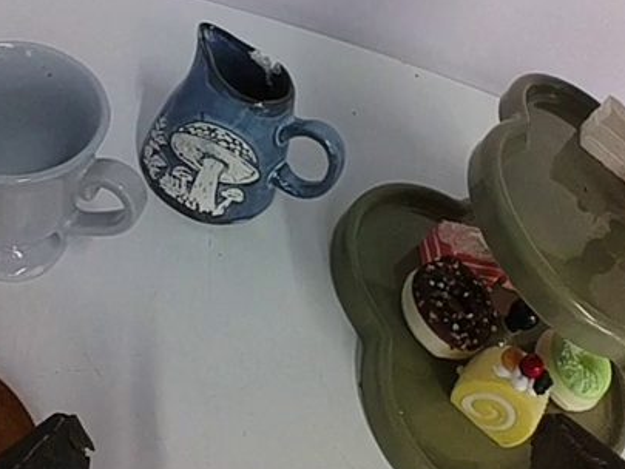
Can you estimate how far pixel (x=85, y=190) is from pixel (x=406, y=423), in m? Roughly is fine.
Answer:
0.21 m
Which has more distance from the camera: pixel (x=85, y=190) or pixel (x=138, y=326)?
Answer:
Pixel (x=138, y=326)
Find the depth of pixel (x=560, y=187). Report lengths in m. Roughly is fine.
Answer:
0.26 m
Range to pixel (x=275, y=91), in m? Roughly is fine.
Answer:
0.30 m
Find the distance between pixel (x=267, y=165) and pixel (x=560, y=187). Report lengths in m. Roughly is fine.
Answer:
0.17 m
